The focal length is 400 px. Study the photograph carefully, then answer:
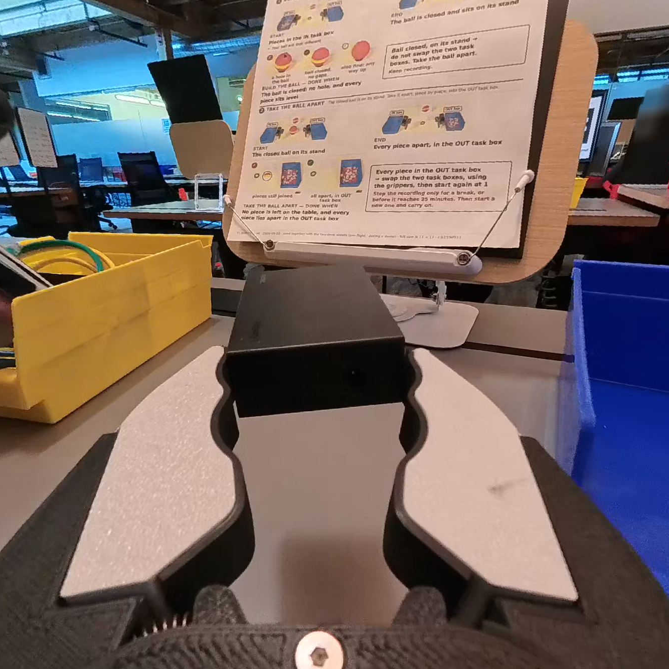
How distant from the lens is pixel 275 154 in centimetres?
44.8

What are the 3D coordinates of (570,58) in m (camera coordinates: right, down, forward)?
(0.201, -0.233, 0.384)

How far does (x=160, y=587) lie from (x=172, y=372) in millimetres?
356

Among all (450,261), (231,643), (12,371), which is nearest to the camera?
(231,643)

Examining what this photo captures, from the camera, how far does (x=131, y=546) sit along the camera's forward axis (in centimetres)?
6.2

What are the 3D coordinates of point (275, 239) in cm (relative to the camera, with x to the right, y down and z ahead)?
(-6.2, -9.3, 42.2)

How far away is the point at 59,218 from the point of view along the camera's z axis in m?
3.309

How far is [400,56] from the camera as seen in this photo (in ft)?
1.398

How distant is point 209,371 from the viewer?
111mm

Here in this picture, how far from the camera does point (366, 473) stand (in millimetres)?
253

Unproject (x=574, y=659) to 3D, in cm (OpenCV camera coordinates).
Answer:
(3.2, 4.3, 5.0)

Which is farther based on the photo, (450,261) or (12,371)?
(450,261)

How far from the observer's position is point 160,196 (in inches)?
171.35

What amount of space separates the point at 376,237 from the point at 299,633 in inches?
14.74

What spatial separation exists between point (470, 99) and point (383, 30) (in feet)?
0.393

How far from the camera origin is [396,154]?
0.410 meters

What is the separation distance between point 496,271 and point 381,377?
0.292m

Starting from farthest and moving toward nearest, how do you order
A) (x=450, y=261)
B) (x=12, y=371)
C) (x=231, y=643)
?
(x=450, y=261)
(x=12, y=371)
(x=231, y=643)

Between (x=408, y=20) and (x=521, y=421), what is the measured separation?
0.395 m

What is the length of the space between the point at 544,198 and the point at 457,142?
0.308 feet

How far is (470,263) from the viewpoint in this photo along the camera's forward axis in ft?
1.196
